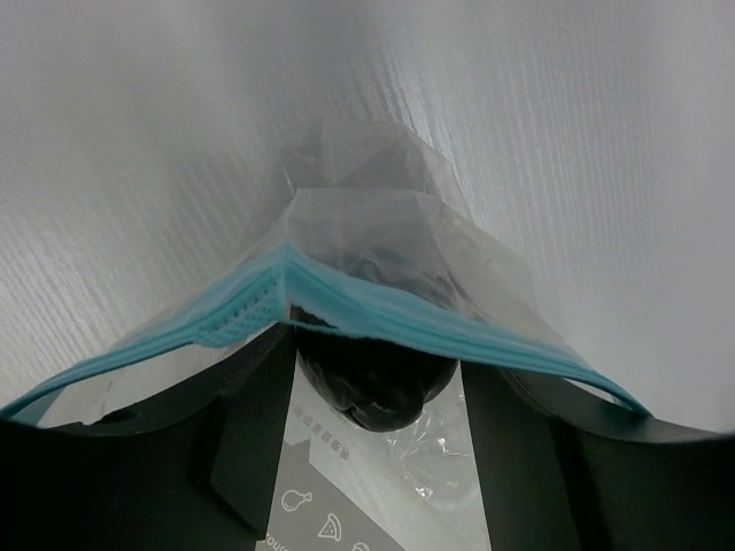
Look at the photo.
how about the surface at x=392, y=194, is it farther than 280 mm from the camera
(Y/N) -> N
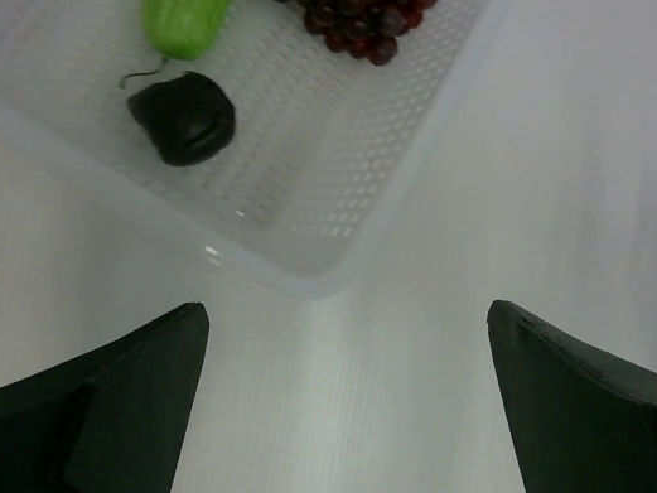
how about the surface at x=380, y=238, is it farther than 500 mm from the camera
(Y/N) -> N
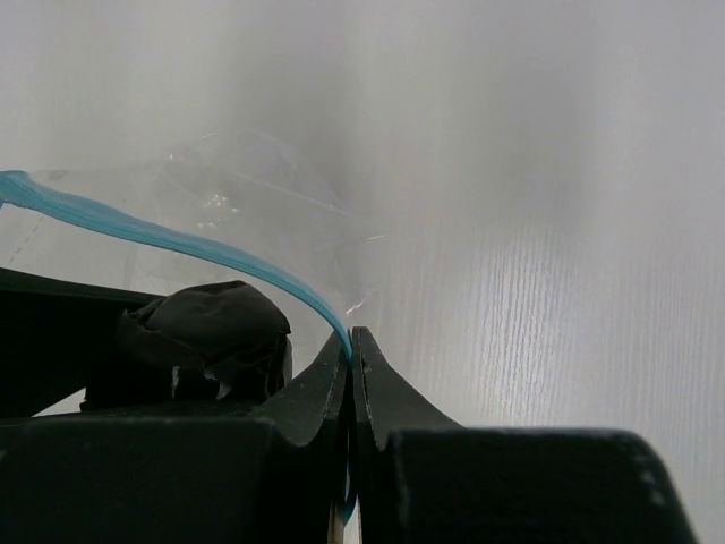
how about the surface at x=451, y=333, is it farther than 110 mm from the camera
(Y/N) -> Y
